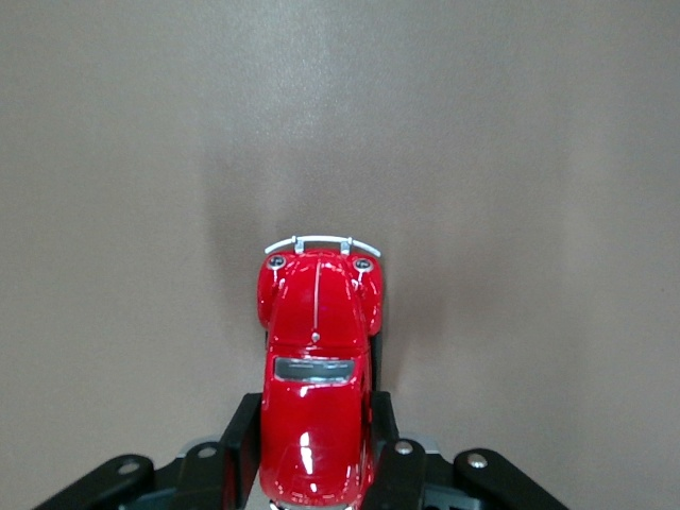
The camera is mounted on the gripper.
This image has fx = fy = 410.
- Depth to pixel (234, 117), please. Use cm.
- ~15.7 cm
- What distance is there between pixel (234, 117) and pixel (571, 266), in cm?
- ~14.2 cm
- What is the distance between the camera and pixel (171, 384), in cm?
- ~17.1 cm
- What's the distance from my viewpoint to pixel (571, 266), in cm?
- ~15.9 cm
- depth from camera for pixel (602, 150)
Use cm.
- ~15.3 cm
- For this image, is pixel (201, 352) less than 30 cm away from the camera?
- yes
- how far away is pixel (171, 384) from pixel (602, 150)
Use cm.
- ~19.4 cm
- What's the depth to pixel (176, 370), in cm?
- ~17.1 cm
